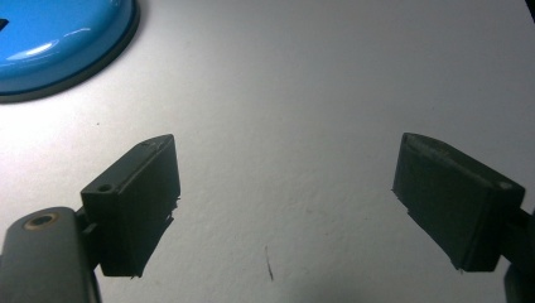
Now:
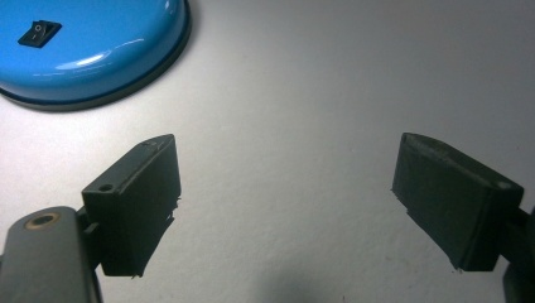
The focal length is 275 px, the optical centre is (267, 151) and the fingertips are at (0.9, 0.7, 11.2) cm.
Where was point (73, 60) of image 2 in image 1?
[23, 50]
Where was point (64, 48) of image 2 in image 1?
[13, 40]
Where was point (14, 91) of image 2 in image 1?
out of view
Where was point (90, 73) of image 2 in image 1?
[38, 63]
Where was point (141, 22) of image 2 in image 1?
[86, 13]
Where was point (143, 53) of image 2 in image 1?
[90, 42]
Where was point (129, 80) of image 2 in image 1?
[78, 68]
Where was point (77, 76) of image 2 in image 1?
[26, 66]
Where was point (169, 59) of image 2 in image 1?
[117, 49]
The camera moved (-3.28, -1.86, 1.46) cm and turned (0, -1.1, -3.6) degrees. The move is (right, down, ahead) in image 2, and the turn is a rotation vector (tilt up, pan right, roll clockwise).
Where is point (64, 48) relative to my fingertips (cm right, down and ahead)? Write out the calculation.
Match in image 1: (13, 40)
Lens distortion: small
Without the rotation = (13, 40) rotated by (0, 1.1, 3.6) degrees = (30, 27)
Disparity in x = 30 - 64 = -34 px
Pixels from centre = 30 - 267 = -237 px
Depth = (focal length · move right - pixels from centre · move ahead) / disparity = (275 · (-3.28) - (-237) · 1.46) / (-34) = (-902 - (-346.02)) / (-34) = -555.98 / (-34) = 16.4 cm
Right of the camera = (x - centre x) · depth / focal length = (64 - 267) · 16.4 / 275 = -12.1 cm
Down from the camera = (y - centre y) · depth / focal length = (48 - 151) · 16.4 / 275 = -6.1 cm
Offset = (right, down, depth) - fingertips = (-12.1, -6.1, 16.4) - (0.9, 0.7, 11.2) = (-13.0, -6.8, 5.2) cm
If I closed now, would that point be between the fingertips? no
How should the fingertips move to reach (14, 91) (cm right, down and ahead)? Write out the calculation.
Match in image 1: out of view, so can't triangulate
Estimated depth ≈ 15.9 cm
Right of the camera = (x - centre x) · depth / focal length = (14 - 267) · 15.9 / 275 = -14.6 cm
Down from the camera = (y - centre y) · depth / focal length = (91 - 151) · 15.9 / 275 = -3.5 cm
Offset = (right, down, depth) - fingertips = (-14.6, -3.5, 15.9) - (0.9, 0.7, 11.2) = (-15.5, -4.2, 4.7) cm
If I closed now, would that point be between the fingertips? no
